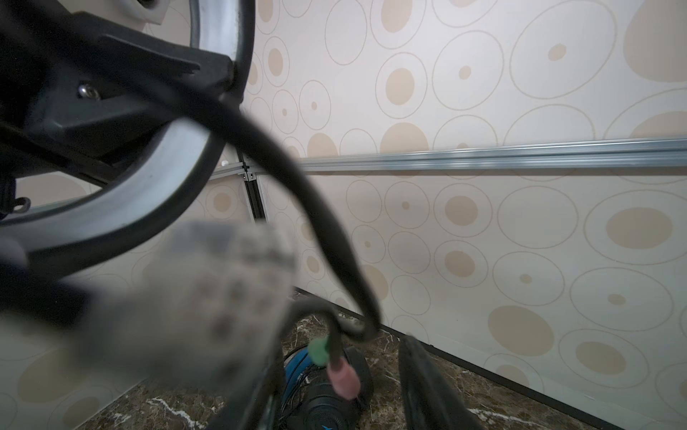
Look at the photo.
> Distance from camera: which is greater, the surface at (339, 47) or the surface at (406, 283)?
surface at (406, 283)
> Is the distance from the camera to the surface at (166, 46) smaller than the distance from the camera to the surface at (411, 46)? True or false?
True.
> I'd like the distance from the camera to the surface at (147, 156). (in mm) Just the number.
116
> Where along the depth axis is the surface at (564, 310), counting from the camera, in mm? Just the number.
414
